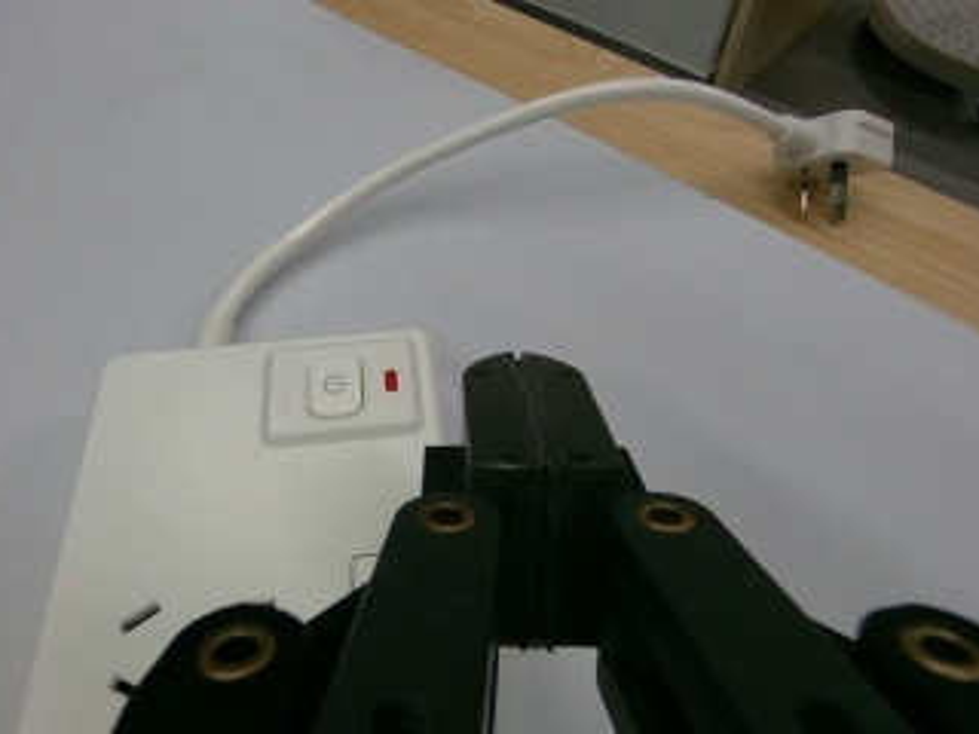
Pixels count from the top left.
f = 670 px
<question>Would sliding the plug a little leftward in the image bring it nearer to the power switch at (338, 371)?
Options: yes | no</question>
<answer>yes</answer>
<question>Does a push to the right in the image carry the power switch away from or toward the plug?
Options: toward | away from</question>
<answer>toward</answer>
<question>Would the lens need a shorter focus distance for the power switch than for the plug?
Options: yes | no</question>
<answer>yes</answer>
